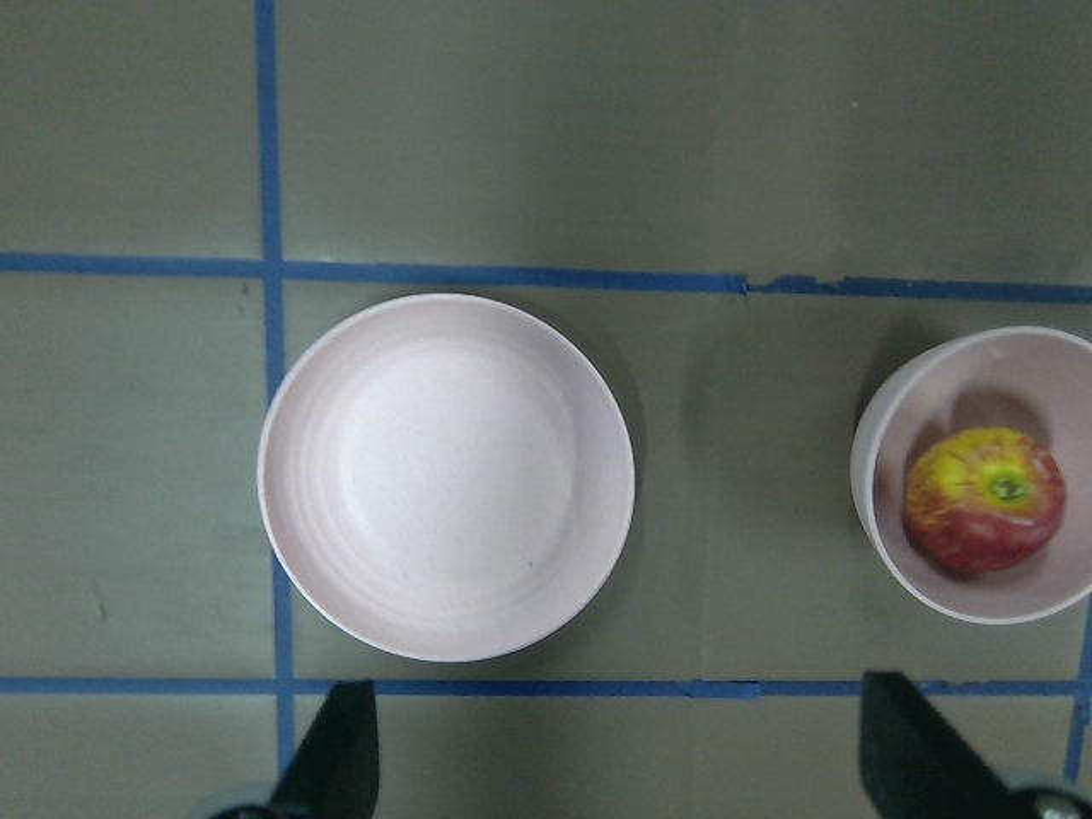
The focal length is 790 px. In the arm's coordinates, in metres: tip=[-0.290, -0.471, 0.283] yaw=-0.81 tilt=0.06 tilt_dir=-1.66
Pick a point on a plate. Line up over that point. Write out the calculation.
Plate: pixel (446, 453)
Going straight down, the gripper lands at: (551, 436)
Gap right in the image ≈ -0.059 m
Gap up in the image ≈ -0.009 m
Image right, in the arm's axes = (cos(yaw), sin(yaw)) = (cos(-0.81), sin(-0.81)) = (0.689, -0.724)
Image up, in the arm's axes = (-sin(yaw), cos(yaw)) = (0.724, 0.689)
Move = gap right × image right + gap up × image up = -0.059 × (0.689, -0.724) + (-0.009) × (0.724, 0.689) = (-0.047, 0.037) m
Target = tip + move = (-0.290, -0.471) + (-0.047, 0.037) = (-0.337, -0.434) m
Length of the move = √((-0.047)² + 0.037²) = 0.060 m
Already lined up (within 0.02 m)? 0.060 ≥ 0.02, so no
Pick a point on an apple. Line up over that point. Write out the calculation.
Apple: pixel (983, 504)
Going straight down, the gripper lands at: (551, 436)
Gap right in the image ≈ 0.215 m
Gap up in the image ≈ -0.027 m
Image right, in the arm's axes = (cos(yaw), sin(yaw)) = (cos(-0.81), sin(-0.81)) = (0.689, -0.724)
Image up, in the arm's axes = (-sin(yaw), cos(yaw)) = (0.724, 0.689)
Move = gap right × image right + gap up × image up = 0.215 × (0.689, -0.724) + (-0.027) × (0.724, 0.689) = (0.129, -0.174) m
Target = tip + move = (-0.290, -0.471) + (0.129, -0.174) = (-0.161, -0.645) m
Length of the move = √(0.129² + (-0.174)²) = 0.217 m
Already lined up (within 0.02 m)? 0.217 ≥ 0.02, so no
